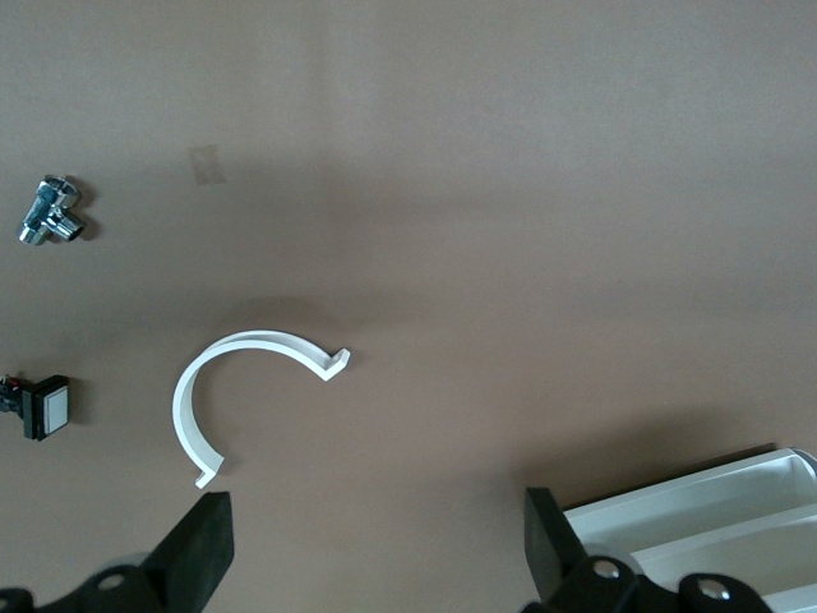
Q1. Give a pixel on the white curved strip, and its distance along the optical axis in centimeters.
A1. (225, 349), 43 centimetres

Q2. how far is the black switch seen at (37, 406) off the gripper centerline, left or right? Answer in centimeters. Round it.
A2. left: 32 centimetres

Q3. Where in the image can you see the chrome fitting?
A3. (51, 211)

